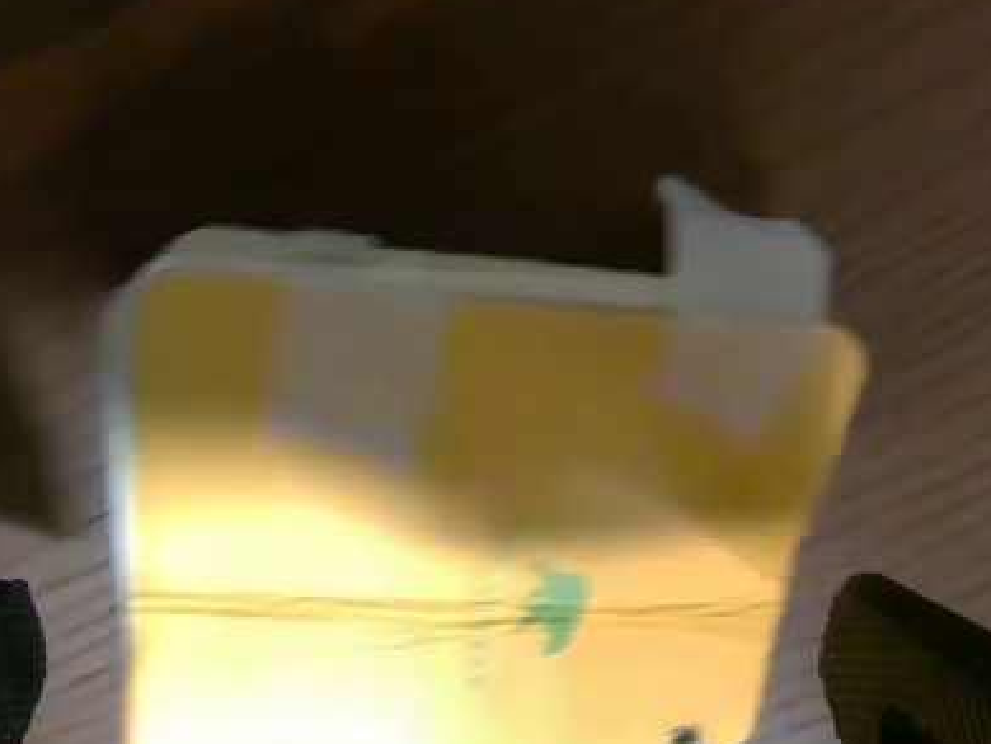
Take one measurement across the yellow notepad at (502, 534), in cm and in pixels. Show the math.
Actual size ~ 7.8 cm
Edge pixels: (123, 534), (801, 534)
Size in the image = 801 - 123 = 678 px
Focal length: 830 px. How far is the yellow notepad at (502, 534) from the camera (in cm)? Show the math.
Depth = focal length * actual size / size in the image = 830 * 7.8 / 678 = 9.5 cm
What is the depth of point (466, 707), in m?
0.103
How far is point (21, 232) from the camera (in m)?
0.098
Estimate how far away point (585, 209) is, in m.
0.102
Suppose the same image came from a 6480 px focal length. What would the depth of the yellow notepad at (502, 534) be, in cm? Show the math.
Depth = focal length * actual size / size in the image = 6480 * 7.8 / 678 = 74.5 cm
